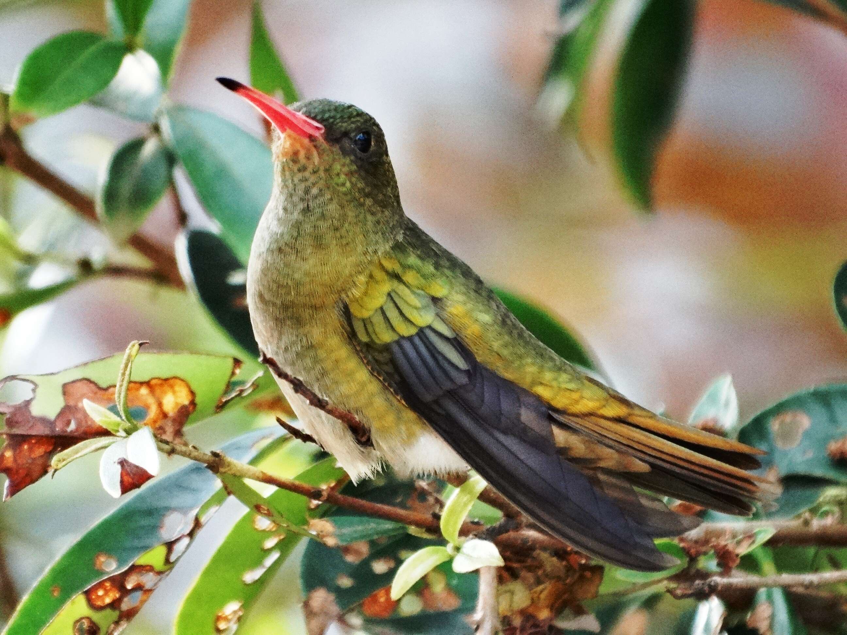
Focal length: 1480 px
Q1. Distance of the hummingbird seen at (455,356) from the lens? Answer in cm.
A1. 18.2 centimeters.

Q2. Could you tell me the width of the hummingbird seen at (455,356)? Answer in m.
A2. 0.028 meters.

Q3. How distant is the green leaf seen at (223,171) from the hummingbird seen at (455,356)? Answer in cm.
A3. 4.6 centimeters.

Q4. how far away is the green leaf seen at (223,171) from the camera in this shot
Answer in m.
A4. 0.205 meters.

